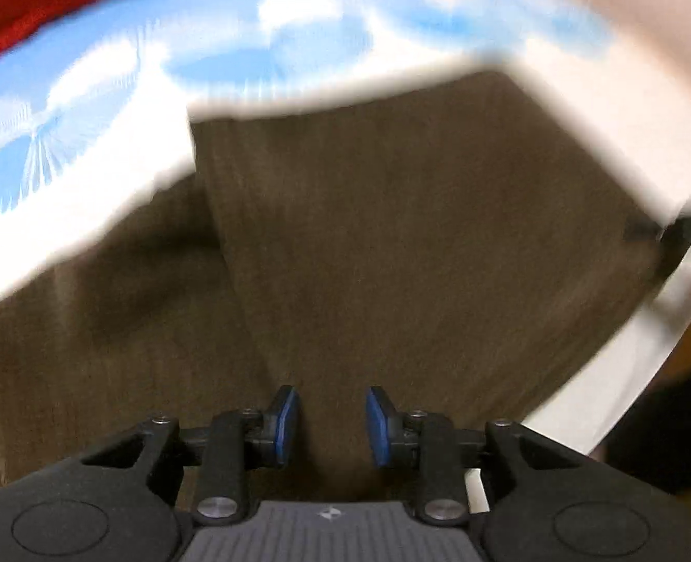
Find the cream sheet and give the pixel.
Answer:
[654, 111]

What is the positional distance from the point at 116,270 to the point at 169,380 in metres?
0.085

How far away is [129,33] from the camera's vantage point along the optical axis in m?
0.440

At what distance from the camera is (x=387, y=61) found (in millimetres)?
395

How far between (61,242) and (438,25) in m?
0.557

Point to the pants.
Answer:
[396, 246]

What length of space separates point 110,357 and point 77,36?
645mm

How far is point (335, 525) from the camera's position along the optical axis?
0.180 ft

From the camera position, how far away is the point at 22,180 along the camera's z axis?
0.915 feet

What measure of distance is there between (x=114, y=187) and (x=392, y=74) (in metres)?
0.304

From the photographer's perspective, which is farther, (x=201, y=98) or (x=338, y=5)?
(x=338, y=5)

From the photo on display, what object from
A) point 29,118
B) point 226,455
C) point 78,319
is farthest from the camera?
point 29,118

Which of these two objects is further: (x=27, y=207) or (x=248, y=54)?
(x=248, y=54)

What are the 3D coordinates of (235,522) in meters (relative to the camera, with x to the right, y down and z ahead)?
(-0.019, 0.041, 0.055)

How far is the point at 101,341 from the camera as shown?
0.205 m

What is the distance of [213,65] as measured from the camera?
37.7cm

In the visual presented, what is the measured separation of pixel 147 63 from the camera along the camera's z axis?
384 millimetres

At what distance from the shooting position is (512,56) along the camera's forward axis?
44.7 cm

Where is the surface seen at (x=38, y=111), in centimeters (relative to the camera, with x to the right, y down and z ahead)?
(-39.1, -22.6, 34.1)
